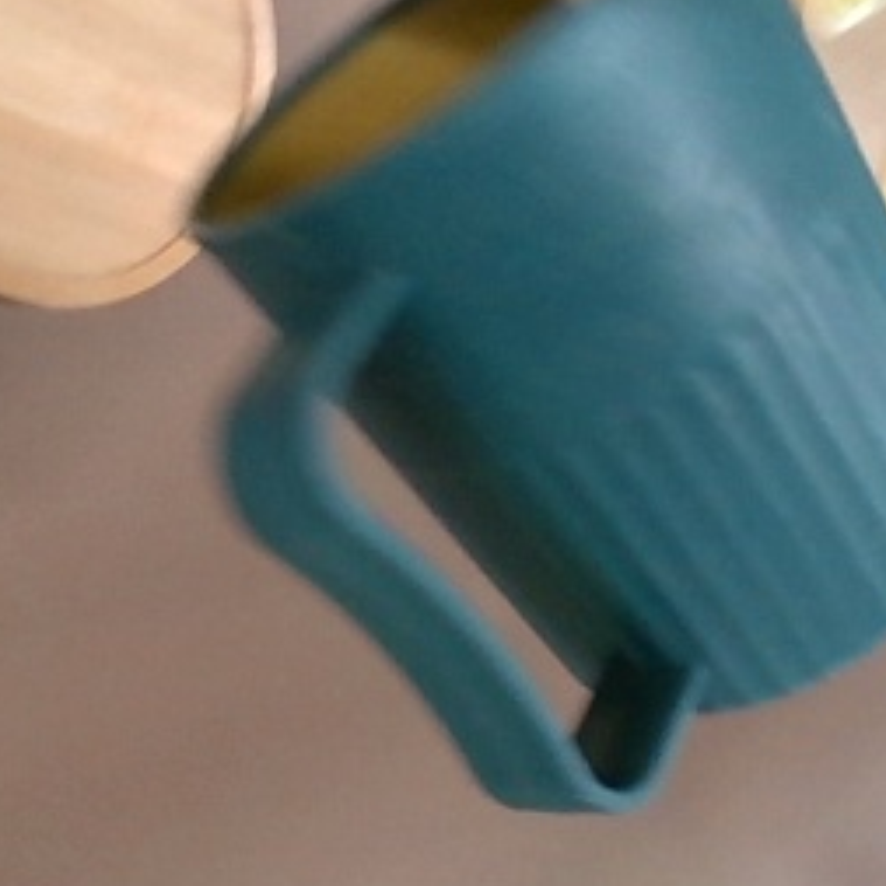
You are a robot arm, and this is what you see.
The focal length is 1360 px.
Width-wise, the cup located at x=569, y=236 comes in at 9.0 cm.
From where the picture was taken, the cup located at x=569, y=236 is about 15.8 cm away.
